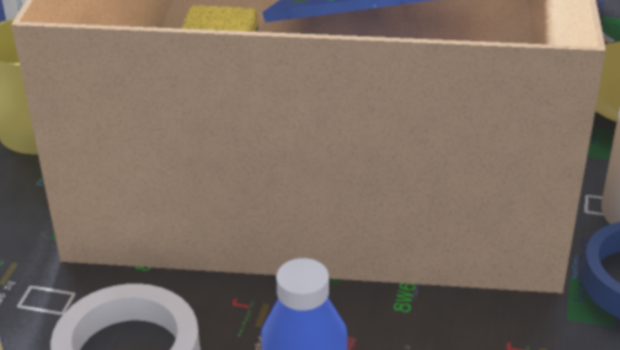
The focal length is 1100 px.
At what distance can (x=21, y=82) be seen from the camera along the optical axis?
0.954 meters

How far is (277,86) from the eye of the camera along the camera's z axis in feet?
2.491

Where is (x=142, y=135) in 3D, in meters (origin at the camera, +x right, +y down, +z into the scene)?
(-0.122, -0.029, 0.799)

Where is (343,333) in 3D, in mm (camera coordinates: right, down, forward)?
(20, 96, 660)

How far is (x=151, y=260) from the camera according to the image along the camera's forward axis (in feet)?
2.873

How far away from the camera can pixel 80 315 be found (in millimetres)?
805

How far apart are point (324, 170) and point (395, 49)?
116mm

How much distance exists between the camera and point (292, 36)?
28.90 inches

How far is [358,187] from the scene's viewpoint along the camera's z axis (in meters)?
0.807

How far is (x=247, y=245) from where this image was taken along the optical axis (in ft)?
2.802

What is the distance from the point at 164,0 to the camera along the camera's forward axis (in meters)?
1.178

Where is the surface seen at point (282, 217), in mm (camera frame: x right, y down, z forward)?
(-21, 33, 833)

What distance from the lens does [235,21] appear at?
3.713ft
